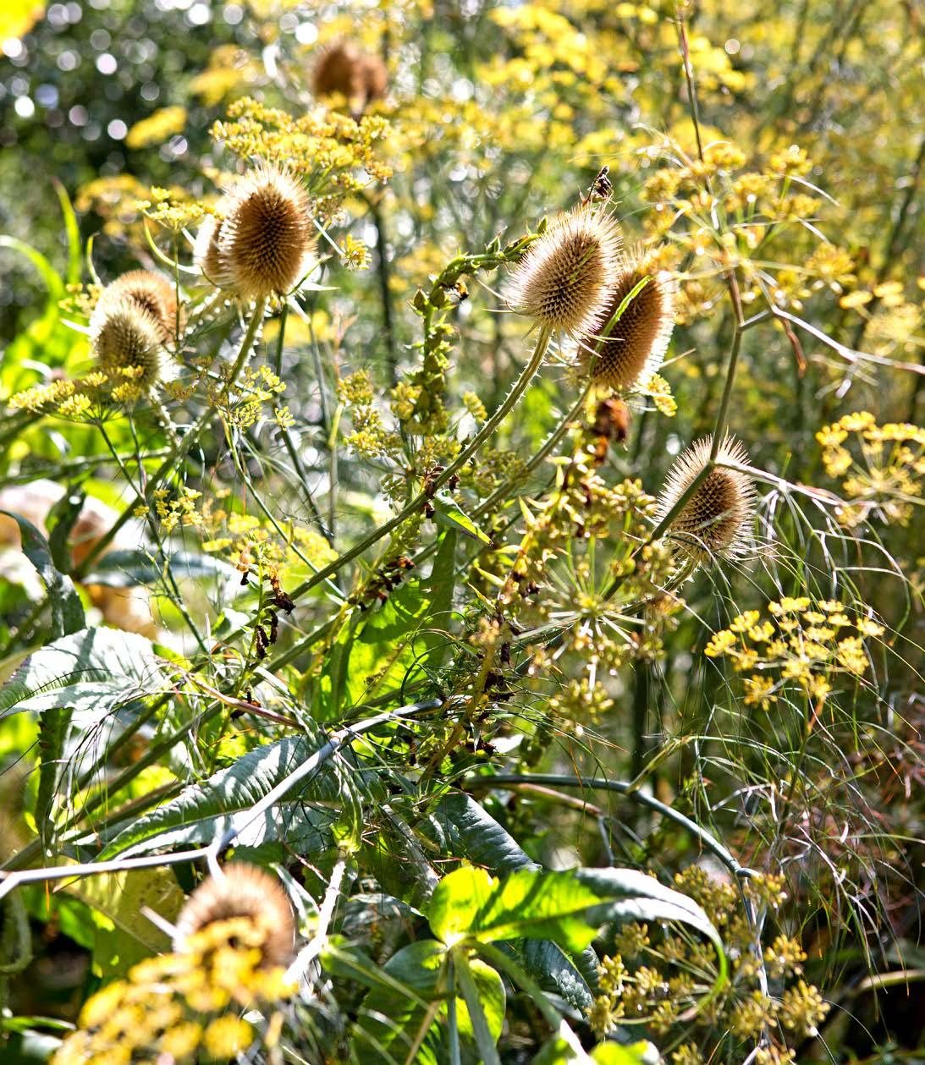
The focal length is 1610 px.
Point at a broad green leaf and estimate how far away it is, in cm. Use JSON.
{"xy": [556, 907], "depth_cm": 66.6}
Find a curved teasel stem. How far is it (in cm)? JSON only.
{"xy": [444, 472], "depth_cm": 75.5}
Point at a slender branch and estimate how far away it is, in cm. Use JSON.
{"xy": [629, 794], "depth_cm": 79.8}
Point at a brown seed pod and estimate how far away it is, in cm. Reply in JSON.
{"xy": [632, 329], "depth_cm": 80.3}
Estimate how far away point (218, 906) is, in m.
0.614
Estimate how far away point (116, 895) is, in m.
0.811
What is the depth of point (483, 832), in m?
0.778
